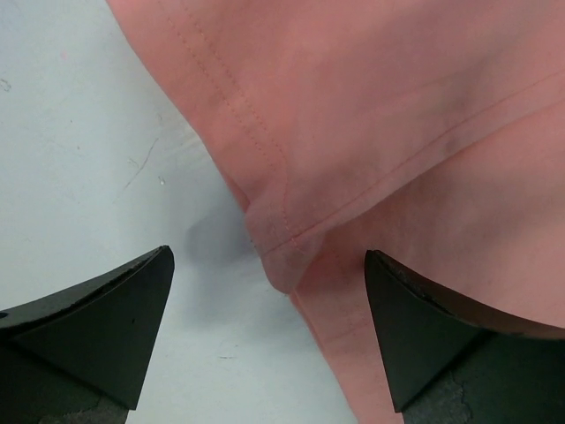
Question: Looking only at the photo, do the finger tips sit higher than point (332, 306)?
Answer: yes

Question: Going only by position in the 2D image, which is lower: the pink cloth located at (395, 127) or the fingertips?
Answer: the fingertips

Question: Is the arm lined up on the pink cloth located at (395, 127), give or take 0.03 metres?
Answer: no

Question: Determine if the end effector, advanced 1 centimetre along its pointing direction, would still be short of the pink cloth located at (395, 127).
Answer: yes

